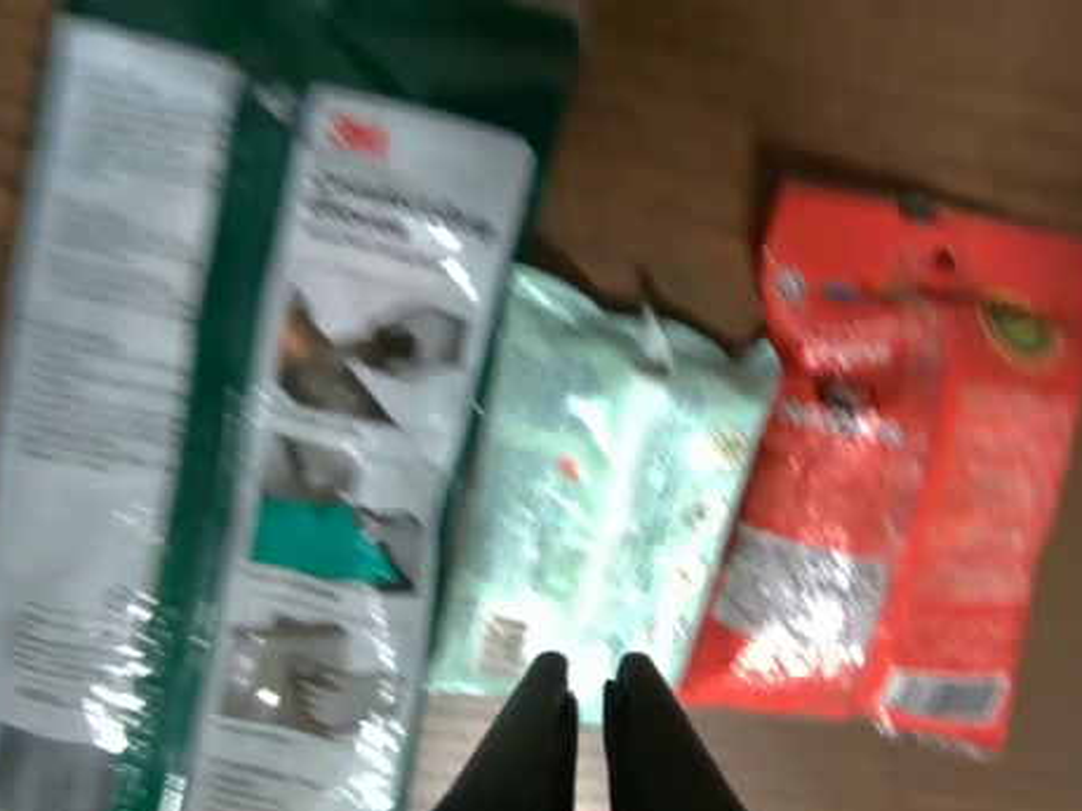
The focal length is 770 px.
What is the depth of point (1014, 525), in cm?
21.9
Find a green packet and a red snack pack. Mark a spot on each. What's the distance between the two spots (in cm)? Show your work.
Green packet: pixel (292, 144), depth ≈ 20.4 cm
Red snack pack: pixel (937, 313), depth ≈ 21.4 cm
Gap across the image ≈ 18.3 cm
Depth gap = 21.4 - 20.4 = 1.0 cm
Total distance = sqrt(gap across the image^2 + depth gap^2) = sqrt(18.3^2 + 1.0^2) = 18.3 cm
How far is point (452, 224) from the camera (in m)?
0.213
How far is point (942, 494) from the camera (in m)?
0.212
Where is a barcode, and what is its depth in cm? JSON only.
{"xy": [48, 786], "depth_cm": 22.2}
